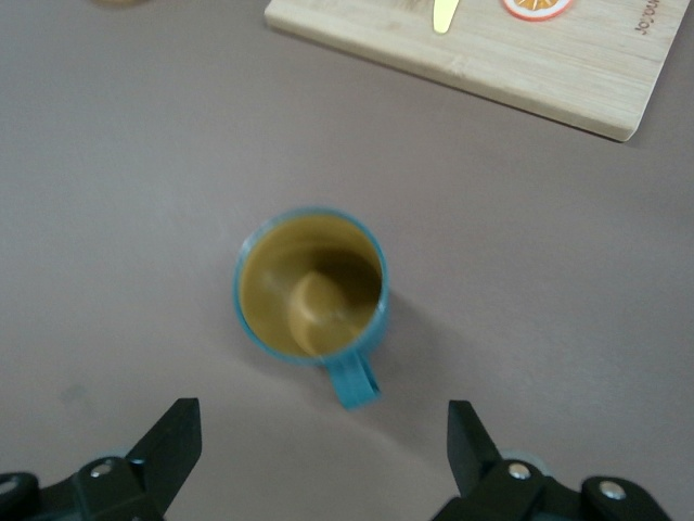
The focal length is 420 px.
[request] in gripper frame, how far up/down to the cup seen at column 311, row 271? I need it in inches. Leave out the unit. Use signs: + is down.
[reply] -1.7
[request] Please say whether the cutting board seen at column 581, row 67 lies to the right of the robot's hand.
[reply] Yes
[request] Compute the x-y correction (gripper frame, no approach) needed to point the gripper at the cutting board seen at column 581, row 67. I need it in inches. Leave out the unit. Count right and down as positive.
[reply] [7.5, -7.9]
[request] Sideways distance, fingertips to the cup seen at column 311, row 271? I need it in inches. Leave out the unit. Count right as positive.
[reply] -0.7
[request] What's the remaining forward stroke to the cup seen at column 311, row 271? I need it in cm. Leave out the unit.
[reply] 15.4
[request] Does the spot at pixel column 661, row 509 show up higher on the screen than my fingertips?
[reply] No
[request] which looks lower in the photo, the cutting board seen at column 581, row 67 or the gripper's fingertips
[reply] The gripper's fingertips
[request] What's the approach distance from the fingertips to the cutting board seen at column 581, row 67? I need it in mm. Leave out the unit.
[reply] 179
